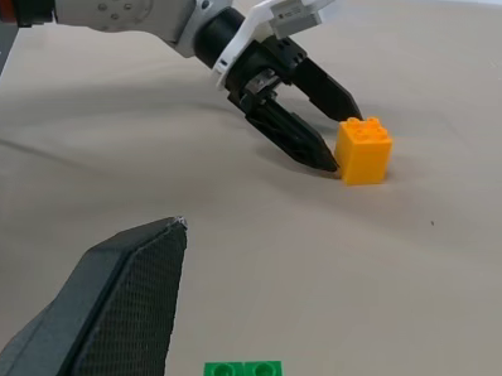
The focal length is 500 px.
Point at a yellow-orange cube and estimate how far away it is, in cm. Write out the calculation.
Location: (362, 140)
Endpoints: (363, 120), (363, 183)
Apparent size = 183 - 120 = 63 px
Real size ~ 4.6 cm
Depth = focal length * real size / apparent size = 500 * 4.6 / 63 = 36.5 cm
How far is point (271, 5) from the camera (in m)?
0.33
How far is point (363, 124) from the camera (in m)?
0.36
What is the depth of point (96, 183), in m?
0.32
